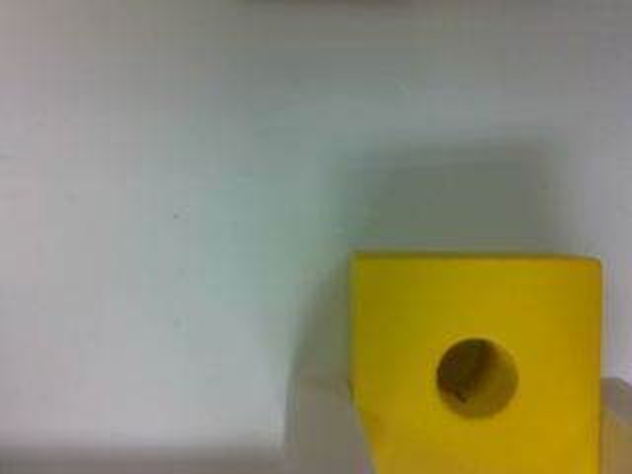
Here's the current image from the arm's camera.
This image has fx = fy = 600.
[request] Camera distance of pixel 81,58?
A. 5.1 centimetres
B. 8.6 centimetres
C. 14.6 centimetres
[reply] C. 14.6 centimetres
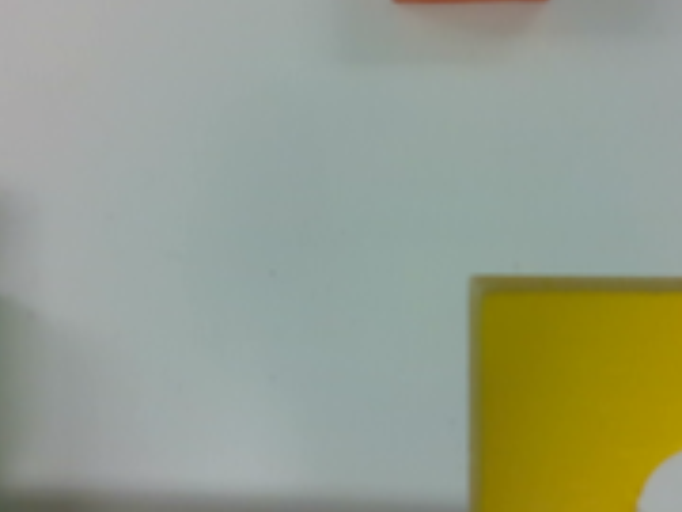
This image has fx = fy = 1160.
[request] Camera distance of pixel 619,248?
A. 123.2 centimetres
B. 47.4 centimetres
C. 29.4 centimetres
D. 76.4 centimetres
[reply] C. 29.4 centimetres
